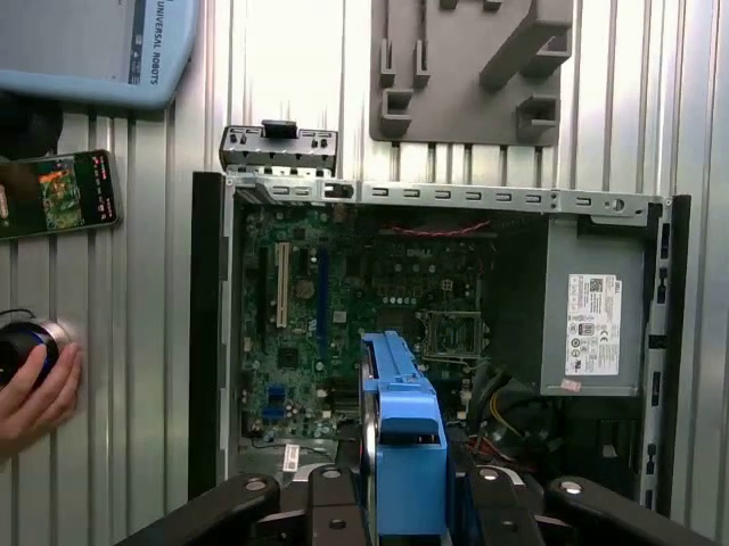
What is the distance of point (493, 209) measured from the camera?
32.4 cm

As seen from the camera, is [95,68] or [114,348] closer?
[95,68]

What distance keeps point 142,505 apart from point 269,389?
0.649ft

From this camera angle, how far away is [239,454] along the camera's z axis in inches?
18.82

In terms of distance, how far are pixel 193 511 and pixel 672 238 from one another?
367mm

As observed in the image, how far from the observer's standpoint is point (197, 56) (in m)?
0.472

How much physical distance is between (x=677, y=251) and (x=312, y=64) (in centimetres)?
38.6

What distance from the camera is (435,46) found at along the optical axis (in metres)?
0.477

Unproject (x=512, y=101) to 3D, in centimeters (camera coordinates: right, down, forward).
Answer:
(16.0, -19.3, 48.7)

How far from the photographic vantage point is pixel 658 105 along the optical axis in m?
0.505

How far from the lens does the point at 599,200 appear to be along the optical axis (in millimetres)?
325

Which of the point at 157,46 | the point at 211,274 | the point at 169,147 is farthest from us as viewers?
the point at 169,147

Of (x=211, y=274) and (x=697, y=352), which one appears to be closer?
(x=211, y=274)

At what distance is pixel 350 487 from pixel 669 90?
59.1 cm

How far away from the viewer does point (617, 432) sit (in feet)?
1.152

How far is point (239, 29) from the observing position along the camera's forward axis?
47.4 cm

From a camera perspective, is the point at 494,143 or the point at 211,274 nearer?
the point at 211,274

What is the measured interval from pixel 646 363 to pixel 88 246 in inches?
21.09

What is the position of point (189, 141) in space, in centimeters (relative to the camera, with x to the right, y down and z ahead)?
(-18.6, -14.6, 47.6)

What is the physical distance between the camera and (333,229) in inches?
18.55

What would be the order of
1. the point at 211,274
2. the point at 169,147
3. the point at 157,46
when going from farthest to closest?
the point at 169,147, the point at 157,46, the point at 211,274

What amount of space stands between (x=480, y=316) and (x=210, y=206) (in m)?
0.293

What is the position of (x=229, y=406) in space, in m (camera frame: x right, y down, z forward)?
(-0.099, 0.094, 0.331)
